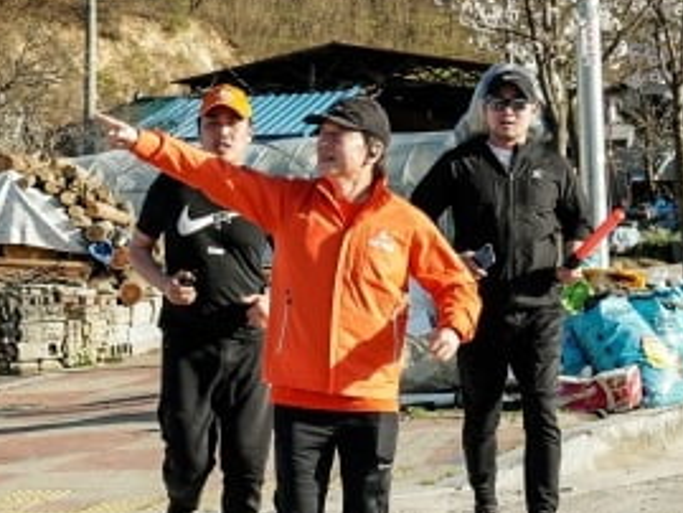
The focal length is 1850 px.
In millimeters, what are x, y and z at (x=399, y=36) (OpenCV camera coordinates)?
(2429, -9119, 76705)

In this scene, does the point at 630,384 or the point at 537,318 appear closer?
the point at 537,318

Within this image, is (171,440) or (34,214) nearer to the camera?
(171,440)

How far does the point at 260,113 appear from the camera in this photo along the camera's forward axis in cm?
3442

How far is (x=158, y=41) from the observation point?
62574 mm

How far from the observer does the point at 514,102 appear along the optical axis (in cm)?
767

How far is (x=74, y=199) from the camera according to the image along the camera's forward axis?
19713 mm

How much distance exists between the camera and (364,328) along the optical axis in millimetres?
5955

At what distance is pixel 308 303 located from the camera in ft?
19.5

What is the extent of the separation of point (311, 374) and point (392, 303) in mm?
359

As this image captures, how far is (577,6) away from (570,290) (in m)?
3.84

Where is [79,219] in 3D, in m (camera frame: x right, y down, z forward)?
(-2.76, -0.39, 19.42)

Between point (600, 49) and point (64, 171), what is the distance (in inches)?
284

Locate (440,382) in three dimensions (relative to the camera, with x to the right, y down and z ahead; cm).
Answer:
(64, 81, 1214)

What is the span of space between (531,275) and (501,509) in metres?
1.69

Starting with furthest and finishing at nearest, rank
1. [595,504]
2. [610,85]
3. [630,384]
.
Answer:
1. [610,85]
2. [630,384]
3. [595,504]

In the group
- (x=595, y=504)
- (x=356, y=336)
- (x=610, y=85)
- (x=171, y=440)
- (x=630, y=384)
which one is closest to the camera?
(x=356, y=336)

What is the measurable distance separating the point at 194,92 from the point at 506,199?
1277 inches

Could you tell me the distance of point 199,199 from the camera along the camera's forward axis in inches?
289

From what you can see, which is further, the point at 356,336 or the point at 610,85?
the point at 610,85

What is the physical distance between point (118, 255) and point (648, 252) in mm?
18642

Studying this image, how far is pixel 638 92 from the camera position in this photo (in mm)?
43611

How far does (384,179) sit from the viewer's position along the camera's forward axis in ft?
20.5
